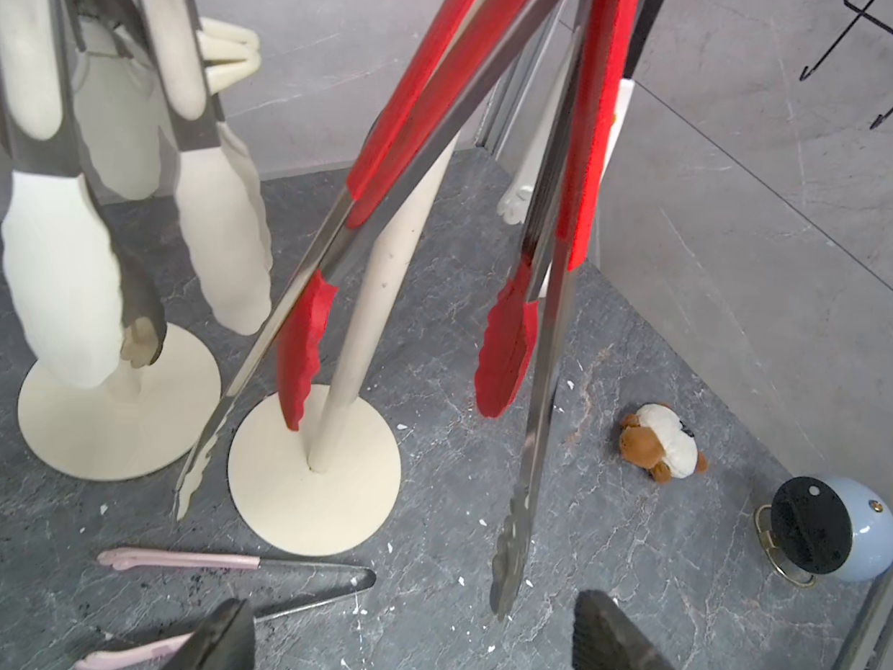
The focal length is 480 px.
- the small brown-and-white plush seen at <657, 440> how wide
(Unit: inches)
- It measures about 2.7 inches.
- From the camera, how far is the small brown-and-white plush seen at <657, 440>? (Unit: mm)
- Depth: 480 millimetres.
